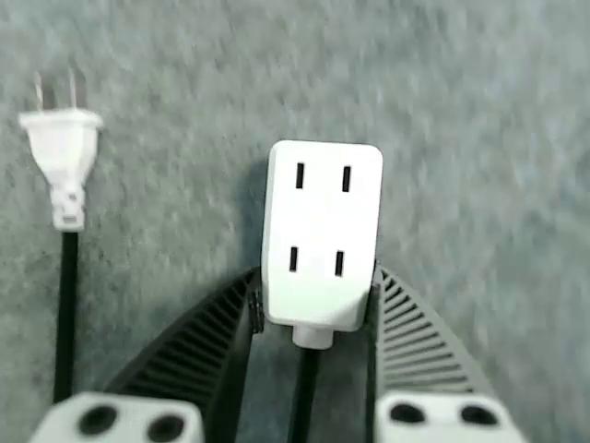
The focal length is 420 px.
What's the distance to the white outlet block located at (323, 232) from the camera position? 0.111 m.
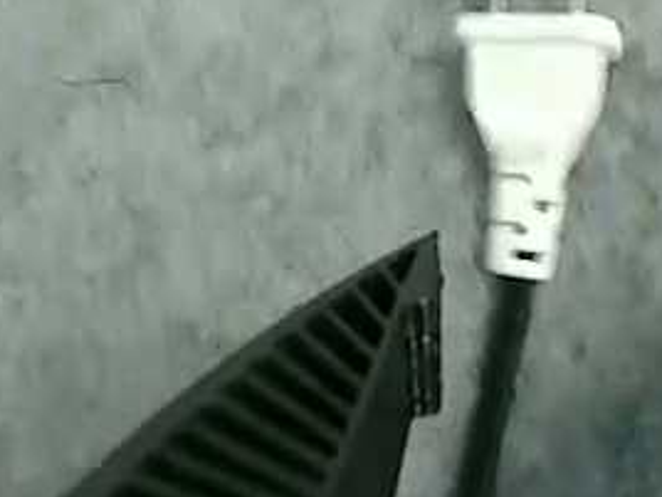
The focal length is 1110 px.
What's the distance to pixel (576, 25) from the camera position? 0.159 m.
